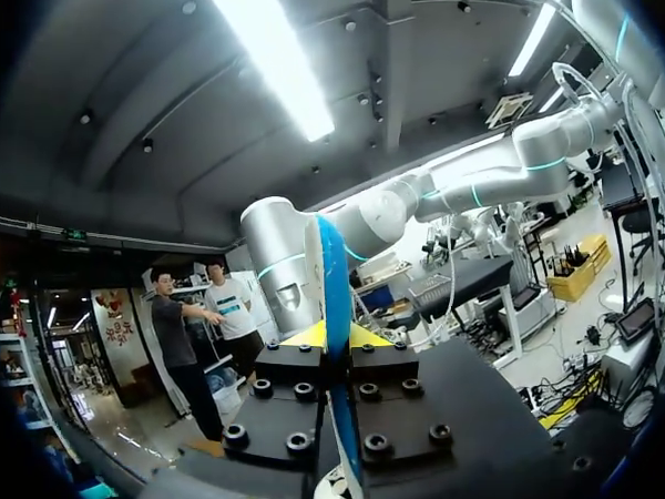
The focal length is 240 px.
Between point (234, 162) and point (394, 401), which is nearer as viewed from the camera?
point (394, 401)

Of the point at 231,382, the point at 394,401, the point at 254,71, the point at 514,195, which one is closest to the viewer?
the point at 394,401

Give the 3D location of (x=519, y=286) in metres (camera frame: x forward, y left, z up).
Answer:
(1.469, -1.537, -0.331)

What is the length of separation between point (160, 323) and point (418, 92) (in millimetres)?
4818

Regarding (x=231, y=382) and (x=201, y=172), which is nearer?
(x=231, y=382)

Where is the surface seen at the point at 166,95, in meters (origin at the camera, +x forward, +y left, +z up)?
(1.604, 1.781, 1.590)

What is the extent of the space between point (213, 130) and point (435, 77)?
3.585m

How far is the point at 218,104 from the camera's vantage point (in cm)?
215.4

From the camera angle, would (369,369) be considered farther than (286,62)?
No

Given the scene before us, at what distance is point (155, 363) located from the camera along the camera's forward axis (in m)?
2.269

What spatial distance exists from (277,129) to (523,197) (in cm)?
334.7

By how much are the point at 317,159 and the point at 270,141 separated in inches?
48.24

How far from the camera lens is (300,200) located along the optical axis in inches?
190.68

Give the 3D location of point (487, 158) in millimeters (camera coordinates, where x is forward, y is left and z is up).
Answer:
(4329, -3636, 2114)

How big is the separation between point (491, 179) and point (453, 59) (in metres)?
3.771

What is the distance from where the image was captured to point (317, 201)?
4775 millimetres

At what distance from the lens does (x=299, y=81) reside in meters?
1.391

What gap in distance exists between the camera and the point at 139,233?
2592 mm

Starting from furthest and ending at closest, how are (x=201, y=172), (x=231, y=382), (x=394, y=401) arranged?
1. (x=201, y=172)
2. (x=231, y=382)
3. (x=394, y=401)

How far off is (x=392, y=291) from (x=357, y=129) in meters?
3.209

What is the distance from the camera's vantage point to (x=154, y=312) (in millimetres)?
1520

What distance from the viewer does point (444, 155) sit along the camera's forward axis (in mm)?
4427

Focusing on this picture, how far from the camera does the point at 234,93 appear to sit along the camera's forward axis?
2096 mm
